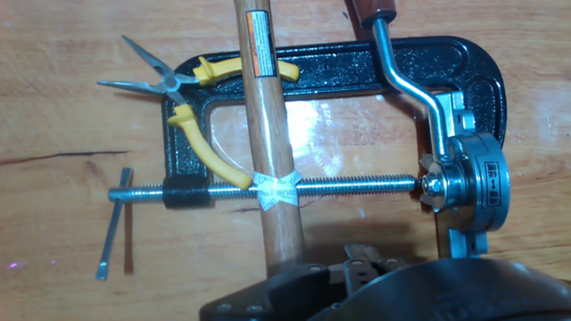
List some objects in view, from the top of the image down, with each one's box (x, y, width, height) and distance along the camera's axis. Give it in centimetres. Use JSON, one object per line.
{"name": "wooden hammer handle", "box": [235, 0, 69, 277], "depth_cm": 32.0}
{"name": "yellow needle-nose pliers", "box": [97, 36, 202, 153], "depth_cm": 33.3}
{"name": "black C-clamp", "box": [109, 37, 398, 220], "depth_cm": 34.9}

